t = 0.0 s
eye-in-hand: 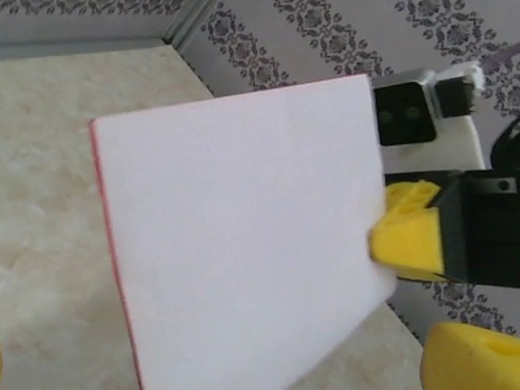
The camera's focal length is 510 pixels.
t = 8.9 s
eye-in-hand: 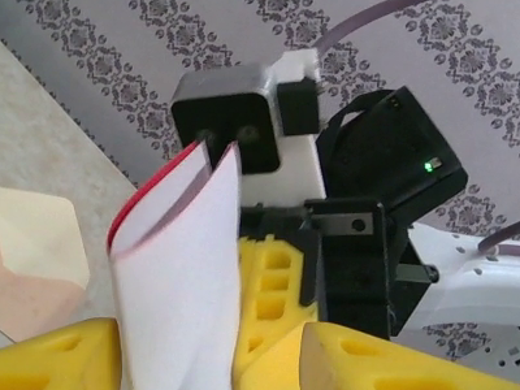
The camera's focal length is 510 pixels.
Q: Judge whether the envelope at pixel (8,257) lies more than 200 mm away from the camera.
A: yep
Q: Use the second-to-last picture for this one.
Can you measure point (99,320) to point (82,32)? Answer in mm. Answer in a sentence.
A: The distance is about 475 mm.
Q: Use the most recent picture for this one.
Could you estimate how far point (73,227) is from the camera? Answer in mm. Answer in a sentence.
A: I'd say 614 mm.
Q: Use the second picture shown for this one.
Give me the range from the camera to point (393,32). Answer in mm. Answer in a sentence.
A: It's about 702 mm away.
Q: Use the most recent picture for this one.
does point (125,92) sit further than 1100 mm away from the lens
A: nope
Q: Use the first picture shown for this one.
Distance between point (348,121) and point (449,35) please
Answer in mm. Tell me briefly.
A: Around 586 mm, point to point.
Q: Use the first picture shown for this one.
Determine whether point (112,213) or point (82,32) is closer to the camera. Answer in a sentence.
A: Point (112,213) is nearer the lens.
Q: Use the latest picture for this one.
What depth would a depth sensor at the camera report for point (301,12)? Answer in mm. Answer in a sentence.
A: It's 711 mm away.
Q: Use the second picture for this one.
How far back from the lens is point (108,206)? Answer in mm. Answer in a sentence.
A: I'd say 694 mm.
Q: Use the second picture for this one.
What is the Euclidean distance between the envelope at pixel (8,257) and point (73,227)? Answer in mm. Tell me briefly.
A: Straight line: 112 mm.
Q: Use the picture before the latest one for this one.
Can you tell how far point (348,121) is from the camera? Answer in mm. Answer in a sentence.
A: It's about 251 mm away.
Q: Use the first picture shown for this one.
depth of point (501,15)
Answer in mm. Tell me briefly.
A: About 714 mm.
